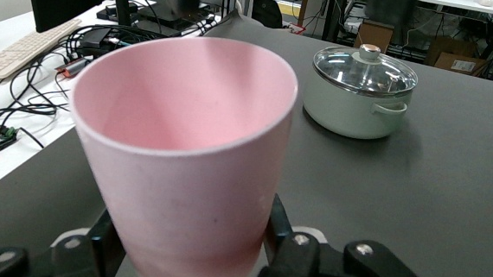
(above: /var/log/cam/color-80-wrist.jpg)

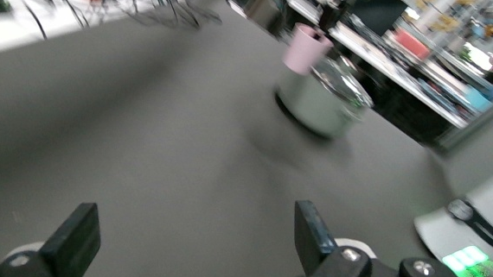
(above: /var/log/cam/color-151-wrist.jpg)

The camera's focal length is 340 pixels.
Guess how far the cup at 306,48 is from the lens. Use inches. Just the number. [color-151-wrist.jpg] 26
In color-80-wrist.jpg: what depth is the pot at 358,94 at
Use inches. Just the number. 28
